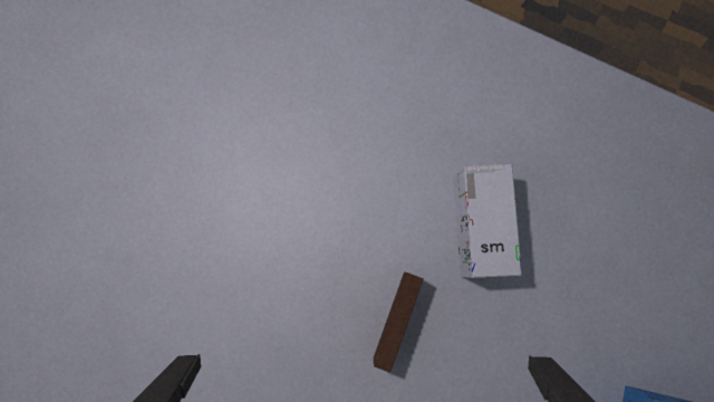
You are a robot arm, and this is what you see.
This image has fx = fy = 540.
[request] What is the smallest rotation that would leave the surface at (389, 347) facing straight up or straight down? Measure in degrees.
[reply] 0
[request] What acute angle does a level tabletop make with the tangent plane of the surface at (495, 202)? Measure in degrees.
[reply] 0
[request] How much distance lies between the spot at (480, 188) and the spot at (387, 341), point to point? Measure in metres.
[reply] 0.123
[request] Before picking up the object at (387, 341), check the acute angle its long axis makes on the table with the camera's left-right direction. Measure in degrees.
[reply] 70
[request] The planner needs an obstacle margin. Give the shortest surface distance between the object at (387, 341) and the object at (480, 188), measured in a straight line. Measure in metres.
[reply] 0.031
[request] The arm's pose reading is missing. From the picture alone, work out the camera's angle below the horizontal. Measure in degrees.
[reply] 83
